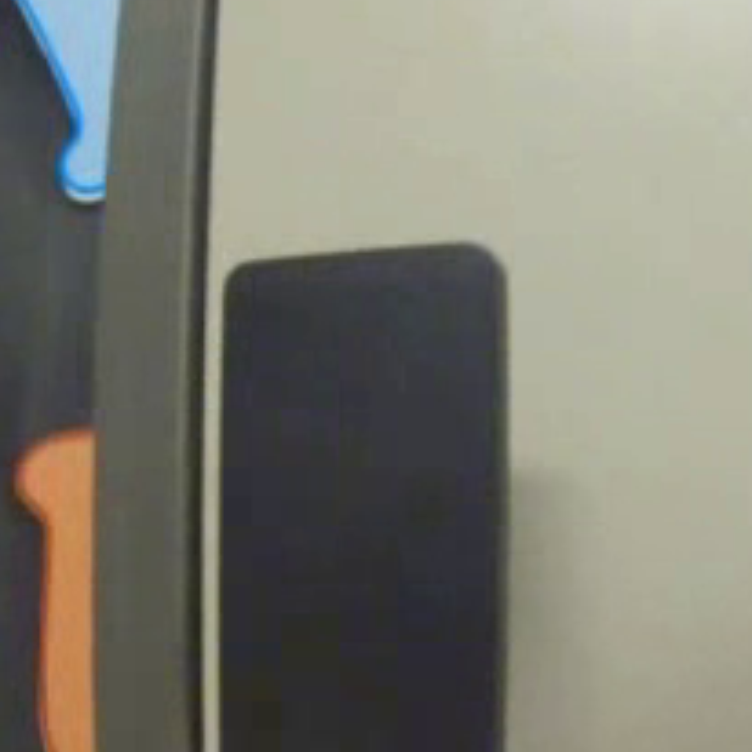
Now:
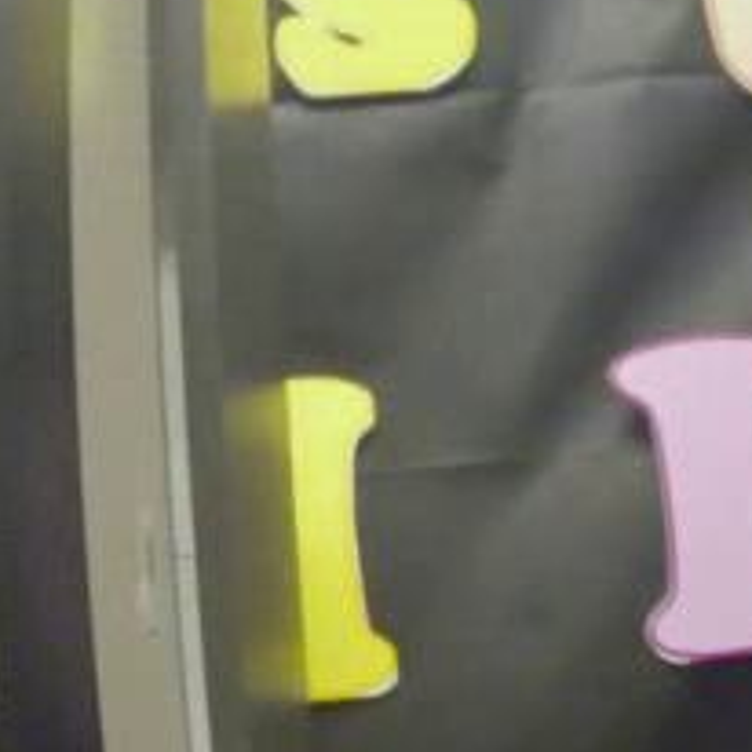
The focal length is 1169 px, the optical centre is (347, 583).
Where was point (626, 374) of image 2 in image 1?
out of view
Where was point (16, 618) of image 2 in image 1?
moved
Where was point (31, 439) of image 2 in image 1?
moved
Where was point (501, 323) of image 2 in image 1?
out of view
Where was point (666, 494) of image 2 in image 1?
out of view
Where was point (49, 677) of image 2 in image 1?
moved
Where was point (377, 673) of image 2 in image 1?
out of view
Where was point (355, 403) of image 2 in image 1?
out of view
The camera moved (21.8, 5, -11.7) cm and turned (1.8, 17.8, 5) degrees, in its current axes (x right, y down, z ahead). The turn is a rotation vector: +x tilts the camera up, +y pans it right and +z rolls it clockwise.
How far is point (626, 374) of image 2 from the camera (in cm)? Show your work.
Match in image 1: out of view, so can't triangulate
Estimated depth ≈ 93.3 cm
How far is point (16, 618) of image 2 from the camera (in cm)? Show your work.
Match in image 1: it moved, so can't triangulate
Estimated depth ≈ 11.9 cm
